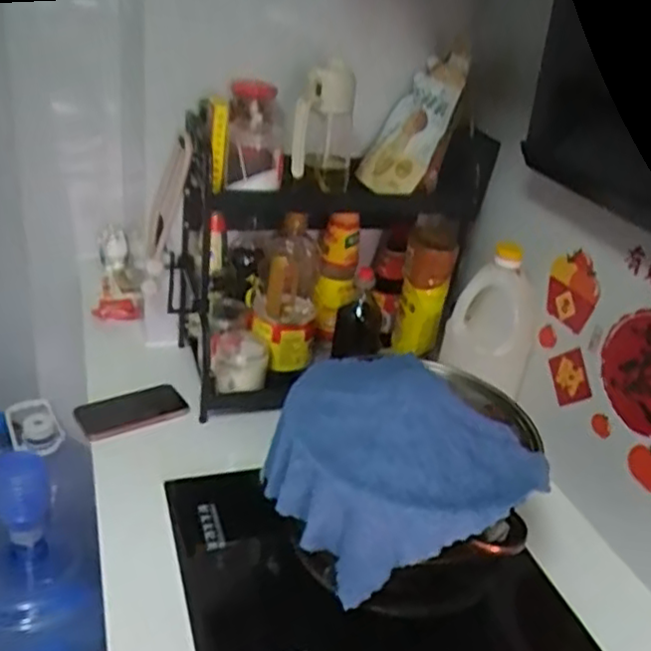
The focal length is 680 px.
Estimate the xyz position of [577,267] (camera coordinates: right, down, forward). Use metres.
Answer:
(0.330, -0.076, 0.895)

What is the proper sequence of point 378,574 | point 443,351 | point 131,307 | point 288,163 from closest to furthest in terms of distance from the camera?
1. point 378,574
2. point 288,163
3. point 443,351
4. point 131,307

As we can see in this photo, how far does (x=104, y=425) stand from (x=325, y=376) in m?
0.434

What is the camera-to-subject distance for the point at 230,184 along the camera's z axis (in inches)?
36.80

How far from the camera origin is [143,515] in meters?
1.072

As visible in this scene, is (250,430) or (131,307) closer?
(250,430)

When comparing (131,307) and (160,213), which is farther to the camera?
(131,307)

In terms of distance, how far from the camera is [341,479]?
618 mm

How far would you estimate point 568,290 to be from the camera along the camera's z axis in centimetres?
91.7

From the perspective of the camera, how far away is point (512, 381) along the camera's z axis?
3.238ft

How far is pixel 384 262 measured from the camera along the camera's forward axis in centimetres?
116.9

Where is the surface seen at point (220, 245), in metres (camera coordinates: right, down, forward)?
(-0.156, -0.119, 1.014)

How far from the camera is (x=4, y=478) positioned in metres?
1.222

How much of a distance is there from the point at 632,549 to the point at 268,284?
0.595 meters

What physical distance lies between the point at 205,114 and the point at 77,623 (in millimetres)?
931

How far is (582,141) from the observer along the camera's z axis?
2.802ft

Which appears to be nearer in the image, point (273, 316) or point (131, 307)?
point (273, 316)

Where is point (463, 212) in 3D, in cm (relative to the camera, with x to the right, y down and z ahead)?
(21.1, -17.3, 105.0)

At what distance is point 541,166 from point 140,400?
654 mm

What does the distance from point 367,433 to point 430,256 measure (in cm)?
42.0

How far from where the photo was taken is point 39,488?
4.046 ft

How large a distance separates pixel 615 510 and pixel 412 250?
446 millimetres

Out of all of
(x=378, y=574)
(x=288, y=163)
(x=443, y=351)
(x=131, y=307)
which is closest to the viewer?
(x=378, y=574)
